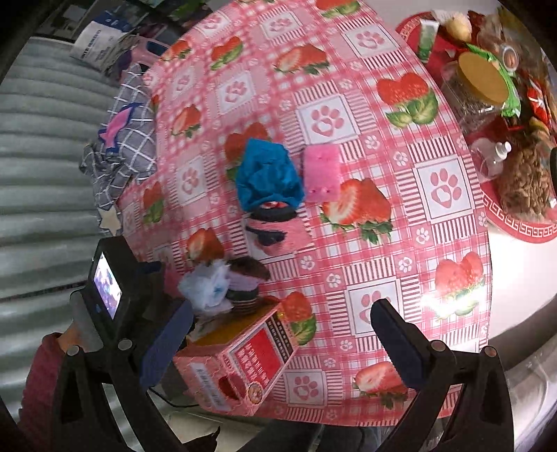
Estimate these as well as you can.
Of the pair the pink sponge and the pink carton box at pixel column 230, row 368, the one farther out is the pink sponge.
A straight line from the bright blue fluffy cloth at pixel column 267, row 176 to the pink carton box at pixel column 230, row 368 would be 8 inches long.
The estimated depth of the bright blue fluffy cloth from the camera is 9 inches.
